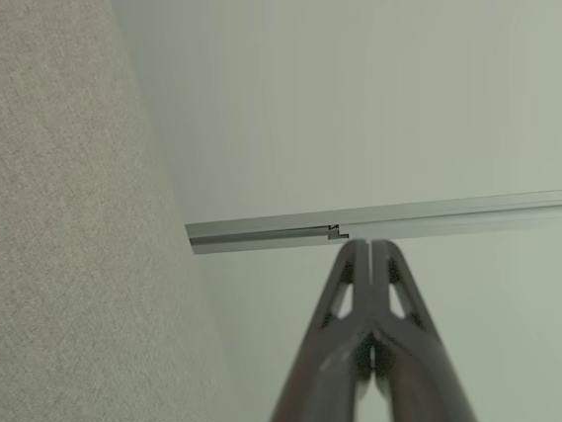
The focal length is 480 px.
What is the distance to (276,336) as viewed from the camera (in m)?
0.915

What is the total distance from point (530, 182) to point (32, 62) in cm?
66.6

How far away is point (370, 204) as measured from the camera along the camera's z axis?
756 millimetres

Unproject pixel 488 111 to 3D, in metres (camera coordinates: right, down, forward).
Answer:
(0.296, -0.145, 0.656)

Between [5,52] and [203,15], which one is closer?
[5,52]

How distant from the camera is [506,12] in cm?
59.0

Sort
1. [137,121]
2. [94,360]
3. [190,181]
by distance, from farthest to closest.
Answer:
[190,181] > [137,121] > [94,360]

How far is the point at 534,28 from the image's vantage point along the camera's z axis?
0.593 metres

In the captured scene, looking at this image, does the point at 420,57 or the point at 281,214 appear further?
the point at 281,214

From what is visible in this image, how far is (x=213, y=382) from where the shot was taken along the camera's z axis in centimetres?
49.8

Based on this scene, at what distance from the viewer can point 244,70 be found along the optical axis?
67.3 cm

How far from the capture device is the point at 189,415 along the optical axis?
407 mm

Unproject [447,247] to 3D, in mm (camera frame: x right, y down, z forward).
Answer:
(272, 60, 760)

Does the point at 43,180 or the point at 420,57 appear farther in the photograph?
the point at 420,57

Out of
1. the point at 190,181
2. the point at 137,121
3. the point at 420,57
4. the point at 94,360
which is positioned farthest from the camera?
the point at 190,181

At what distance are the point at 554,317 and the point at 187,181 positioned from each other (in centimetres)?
67.1

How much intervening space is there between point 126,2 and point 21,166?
1.524 feet

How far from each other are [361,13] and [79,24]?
1.285 ft

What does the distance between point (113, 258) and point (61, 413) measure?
0.320 feet

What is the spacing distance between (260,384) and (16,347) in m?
0.798

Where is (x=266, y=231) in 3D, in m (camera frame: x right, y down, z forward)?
(-0.021, 0.034, 0.817)

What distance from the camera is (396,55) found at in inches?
25.11

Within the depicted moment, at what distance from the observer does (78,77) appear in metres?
0.318
